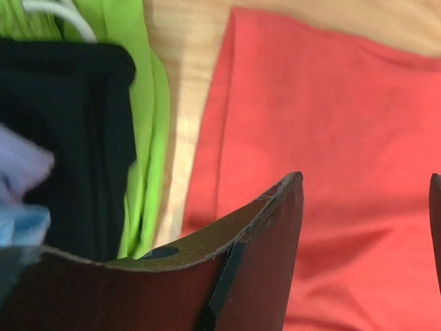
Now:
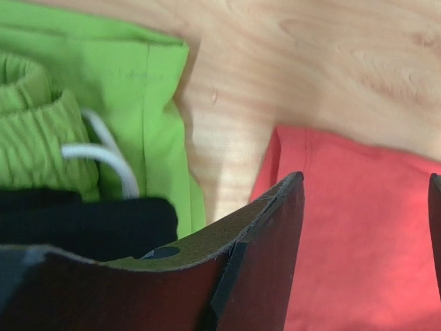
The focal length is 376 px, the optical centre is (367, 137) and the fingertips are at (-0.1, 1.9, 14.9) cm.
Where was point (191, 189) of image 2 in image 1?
[152, 60]
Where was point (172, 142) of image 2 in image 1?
[130, 10]
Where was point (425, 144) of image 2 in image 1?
[377, 29]
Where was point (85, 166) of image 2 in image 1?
[47, 25]
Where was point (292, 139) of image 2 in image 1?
[248, 21]
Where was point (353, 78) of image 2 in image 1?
out of view
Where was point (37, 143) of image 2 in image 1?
out of view
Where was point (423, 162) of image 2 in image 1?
[376, 47]
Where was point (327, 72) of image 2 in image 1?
out of view
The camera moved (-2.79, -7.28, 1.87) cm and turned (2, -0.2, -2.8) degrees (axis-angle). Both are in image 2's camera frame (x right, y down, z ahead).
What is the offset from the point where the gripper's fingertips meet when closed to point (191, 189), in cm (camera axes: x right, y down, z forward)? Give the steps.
In image 1: (152, 60)
Lens distortion: small
With the camera's turn undone = (152, 60) rotated by (-2, 0.2, 2.8) degrees = (159, 63)
Shift in y = 63 − 189 = -126 px
Pixels from centre = 63 − 137 = -74 px
Depth = (focal length × move down − pixels from centre × move ahead) ÷ shift = (376 × (-7.28) − (-74) × 1.87) ÷ (-126) = (-2737.28 − (-138.38)) ÷ (-126) = -2598.9 ÷ (-126) = 20.6 cm
Right of the camera = (x − centre x) × depth ÷ focal length = (191 − 367) × 20.6 ÷ 376 = -9.6 cm
Down from the camera = (y − centre y) × depth ÷ focal length = (189 − 137) × 20.6 ÷ 376 = 2.8 cm
Offset = (right, down, depth) − fingertips = (-9.6, 2.8, 20.6) − (-0.1, 1.9, 14.9) = (-9.5, 0.9, 5.7) cm
Would closing now pinch that exact spot? no
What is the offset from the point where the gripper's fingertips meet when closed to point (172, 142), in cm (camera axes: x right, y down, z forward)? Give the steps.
In image 1: (130, 10)
Lens distortion: small
With the camera's turn undone = (130, 10) rotated by (-2, 0.2, 2.8) degrees = (141, 14)
Shift in y = 14 − 142 = -128 px
Pixels from centre = 14 − 137 = -123 px
Depth = (focal length × move down − pixels from centre × move ahead) ÷ shift = (376 × (-7.28) − (-123) × 1.87) ÷ (-128) = (-2737.28 − (-230.01)) ÷ (-128) = -2507.27 ÷ (-128) = 19.6 cm
Right of the camera = (x − centre x) × depth ÷ focal length = (172 − 367) × 19.6 ÷ 376 = -10.2 cm
Down from the camera = (y − centre y) × depth ÷ focal length = (142 − 137) × 19.6 ÷ 376 = 0.3 cm
Offset = (right, down, depth) − fingertips = (-10.2, 0.3, 19.6) − (-0.1, 1.9, 14.9) = (-10.1, -1.6, 4.7) cm
Would closing now pinch that exact spot? no
